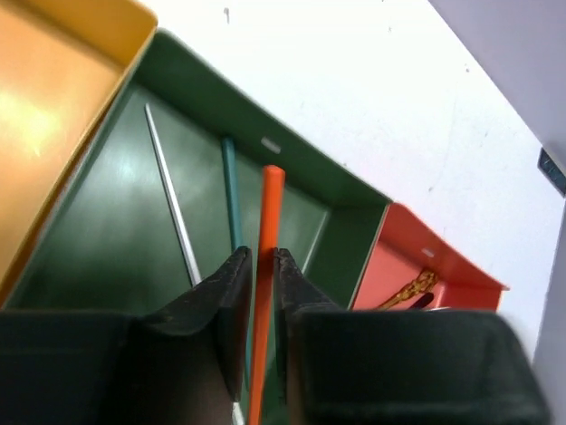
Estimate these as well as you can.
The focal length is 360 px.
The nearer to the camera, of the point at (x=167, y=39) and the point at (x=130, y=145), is the point at (x=167, y=39).
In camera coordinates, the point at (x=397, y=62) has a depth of 35.3 centimeters.
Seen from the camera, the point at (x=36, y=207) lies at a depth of 19.2 centimeters.
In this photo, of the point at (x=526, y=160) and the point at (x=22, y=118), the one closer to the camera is the point at (x=22, y=118).
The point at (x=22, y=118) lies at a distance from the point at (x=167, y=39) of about 9.5 centimeters.
